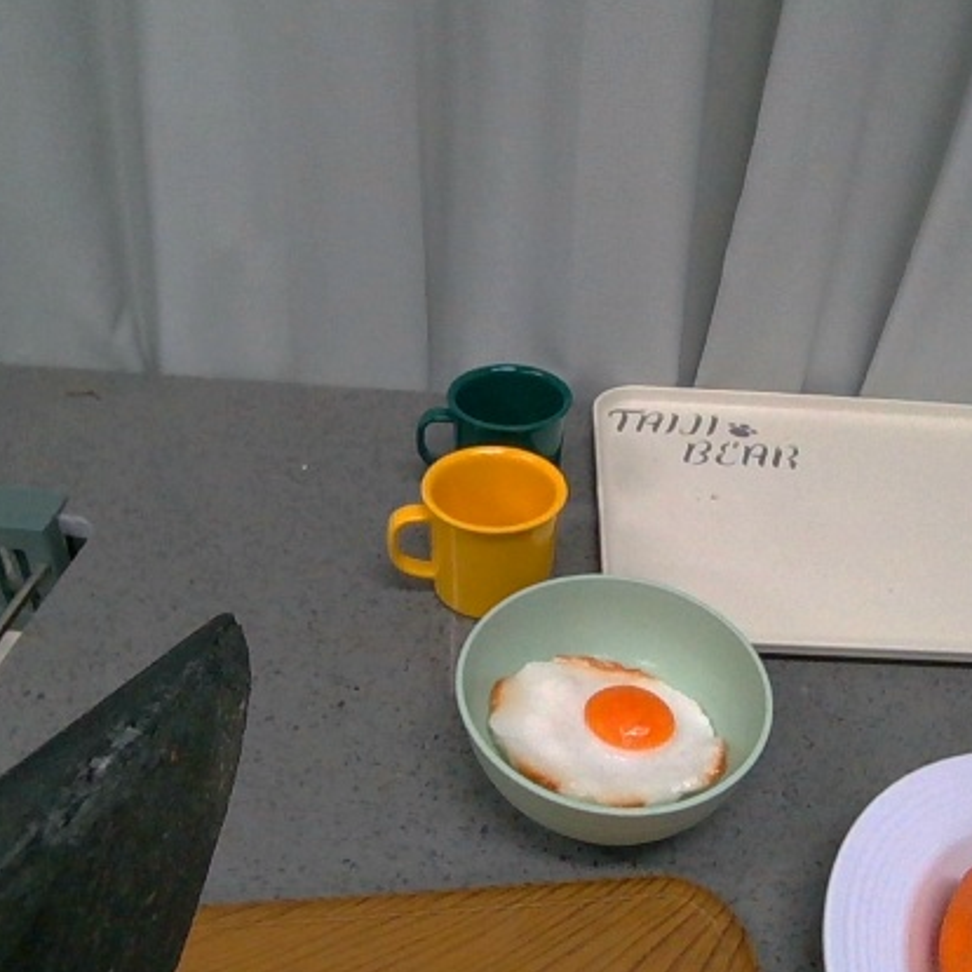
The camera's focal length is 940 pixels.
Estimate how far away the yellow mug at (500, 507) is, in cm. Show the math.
Actual size ≈ 9.4 cm
Edges: (435, 591), (541, 456)
Size in the image = √((541 − 435)² + (591 − 456)²) = 172 px
Distance = focal length × actual size / size in the image = 940 × 9.4 / 172 = 51.4 cm
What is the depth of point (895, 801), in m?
0.39
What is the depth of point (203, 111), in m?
0.61
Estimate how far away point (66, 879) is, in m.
0.07
